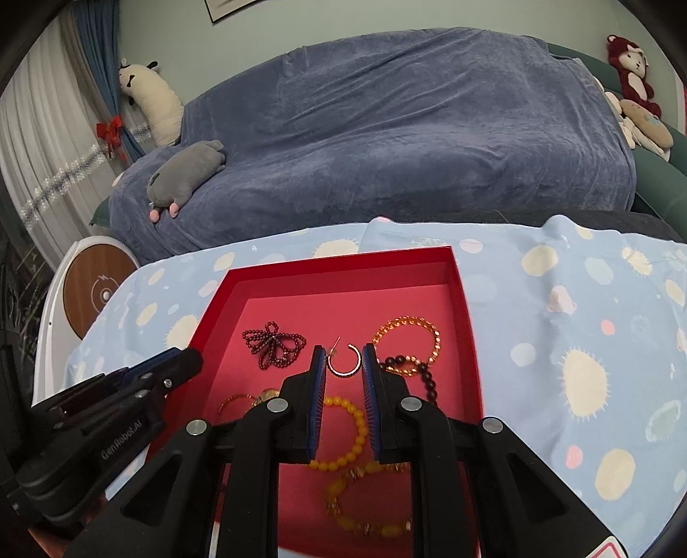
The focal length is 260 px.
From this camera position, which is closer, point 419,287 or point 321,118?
point 419,287

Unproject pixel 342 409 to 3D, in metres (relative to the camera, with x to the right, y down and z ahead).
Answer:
(-0.002, 0.094, 0.193)

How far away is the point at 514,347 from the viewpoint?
188 millimetres

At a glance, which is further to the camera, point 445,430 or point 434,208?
point 434,208

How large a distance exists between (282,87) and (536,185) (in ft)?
3.728

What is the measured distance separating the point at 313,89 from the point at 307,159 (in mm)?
439

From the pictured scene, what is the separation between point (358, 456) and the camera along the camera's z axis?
0.531ft

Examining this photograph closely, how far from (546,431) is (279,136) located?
1.259 meters

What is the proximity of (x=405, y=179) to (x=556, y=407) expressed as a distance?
2.228 ft

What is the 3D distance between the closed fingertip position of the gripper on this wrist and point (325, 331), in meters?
0.124

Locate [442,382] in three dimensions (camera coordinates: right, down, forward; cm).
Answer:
(7.5, 7.2, 18.7)

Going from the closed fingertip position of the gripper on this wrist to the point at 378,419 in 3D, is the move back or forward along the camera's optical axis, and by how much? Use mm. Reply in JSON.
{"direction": "back", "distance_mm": 52}

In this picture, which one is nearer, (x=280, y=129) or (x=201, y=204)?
(x=201, y=204)

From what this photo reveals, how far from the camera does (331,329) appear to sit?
252 mm

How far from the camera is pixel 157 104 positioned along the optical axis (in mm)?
1049

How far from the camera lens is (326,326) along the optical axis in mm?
256

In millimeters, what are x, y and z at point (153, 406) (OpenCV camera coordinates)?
(-80, 49, 82)

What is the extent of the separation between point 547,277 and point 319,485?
0.904 ft

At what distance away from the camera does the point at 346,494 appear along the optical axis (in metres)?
0.142

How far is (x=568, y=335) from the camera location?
16.6 centimetres

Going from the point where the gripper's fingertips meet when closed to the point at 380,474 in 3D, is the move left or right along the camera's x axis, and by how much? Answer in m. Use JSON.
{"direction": "right", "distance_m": 0.023}

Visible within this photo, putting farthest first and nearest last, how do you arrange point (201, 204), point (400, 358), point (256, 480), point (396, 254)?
point (201, 204) > point (396, 254) > point (400, 358) > point (256, 480)

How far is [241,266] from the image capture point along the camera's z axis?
378mm

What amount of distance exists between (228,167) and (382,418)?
4.366ft

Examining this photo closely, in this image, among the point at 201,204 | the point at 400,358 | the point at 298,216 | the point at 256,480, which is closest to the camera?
the point at 256,480

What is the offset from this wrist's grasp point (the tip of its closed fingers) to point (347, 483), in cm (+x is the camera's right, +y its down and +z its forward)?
(0.0, 9.8, 1.9)

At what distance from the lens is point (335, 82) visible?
87.9 centimetres
